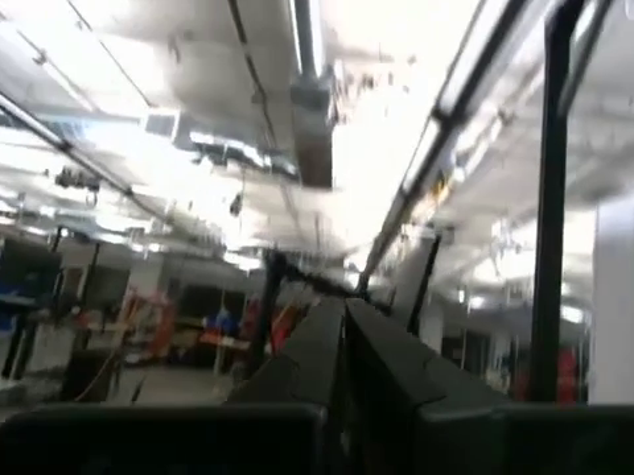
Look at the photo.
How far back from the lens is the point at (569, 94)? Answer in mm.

714 mm

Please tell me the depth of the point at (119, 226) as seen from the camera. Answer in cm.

435.8 cm

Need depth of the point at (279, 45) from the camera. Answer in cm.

223.0 cm

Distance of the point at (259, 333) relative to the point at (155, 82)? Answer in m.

2.182 m

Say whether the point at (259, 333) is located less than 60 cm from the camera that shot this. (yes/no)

no

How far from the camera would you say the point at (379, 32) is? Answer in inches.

77.1 in

